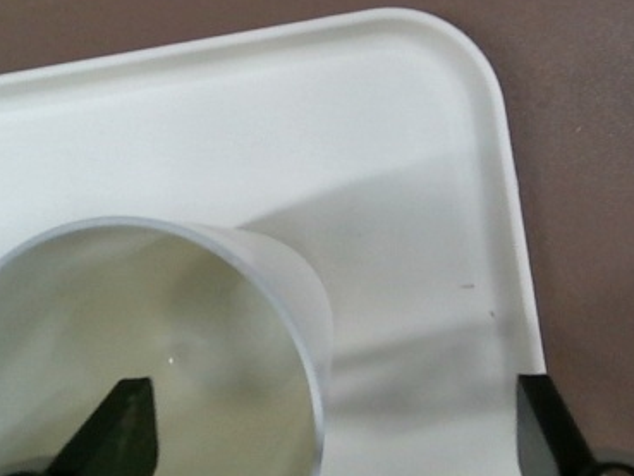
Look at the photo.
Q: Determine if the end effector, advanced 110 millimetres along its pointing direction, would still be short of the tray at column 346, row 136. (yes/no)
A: no
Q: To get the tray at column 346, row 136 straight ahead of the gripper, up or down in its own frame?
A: up
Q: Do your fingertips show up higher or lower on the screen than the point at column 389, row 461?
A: higher
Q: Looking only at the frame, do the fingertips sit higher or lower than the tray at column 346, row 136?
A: lower
